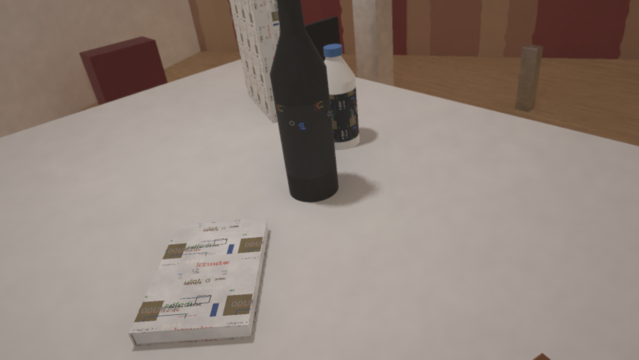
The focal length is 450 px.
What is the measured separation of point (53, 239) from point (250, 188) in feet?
0.958

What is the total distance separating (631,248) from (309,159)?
0.400 meters

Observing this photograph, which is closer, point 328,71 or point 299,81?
point 299,81

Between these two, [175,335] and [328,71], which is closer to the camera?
[175,335]

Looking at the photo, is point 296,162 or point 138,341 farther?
point 296,162

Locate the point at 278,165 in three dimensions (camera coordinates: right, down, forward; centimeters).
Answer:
(-7.0, -2.5, 77.4)

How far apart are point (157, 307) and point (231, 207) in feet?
0.708

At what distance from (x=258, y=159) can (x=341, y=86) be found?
0.194 m

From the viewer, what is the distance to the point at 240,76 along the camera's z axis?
1219 mm

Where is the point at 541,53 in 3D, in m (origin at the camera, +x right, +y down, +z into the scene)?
(1.232, -0.702, 2.519)

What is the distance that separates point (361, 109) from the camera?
940 millimetres

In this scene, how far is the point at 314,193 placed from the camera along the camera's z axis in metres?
0.659

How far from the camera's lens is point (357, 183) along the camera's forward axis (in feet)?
2.283

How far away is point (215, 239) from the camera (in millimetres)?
581

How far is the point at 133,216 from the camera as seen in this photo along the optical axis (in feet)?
2.254

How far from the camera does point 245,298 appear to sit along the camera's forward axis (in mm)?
486

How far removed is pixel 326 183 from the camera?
65.7 cm
